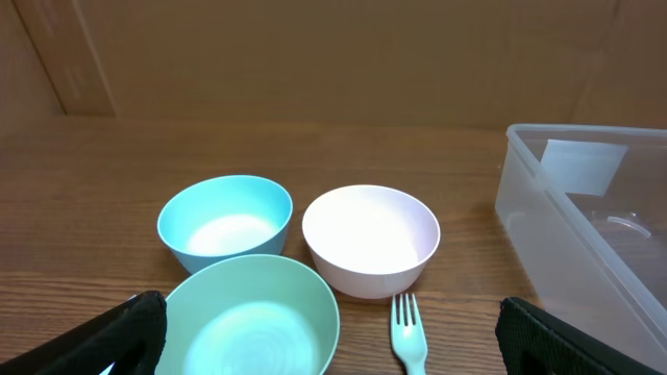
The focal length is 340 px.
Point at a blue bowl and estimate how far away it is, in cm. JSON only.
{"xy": [223, 220], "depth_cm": 36.0}
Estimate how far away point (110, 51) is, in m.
0.55
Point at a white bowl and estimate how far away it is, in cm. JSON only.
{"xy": [371, 228], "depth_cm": 34.4}
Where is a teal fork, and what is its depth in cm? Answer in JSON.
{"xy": [409, 338], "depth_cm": 24.6}
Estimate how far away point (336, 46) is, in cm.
52.7
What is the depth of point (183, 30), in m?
0.53
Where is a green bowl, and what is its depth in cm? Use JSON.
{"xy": [253, 319], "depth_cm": 26.2}
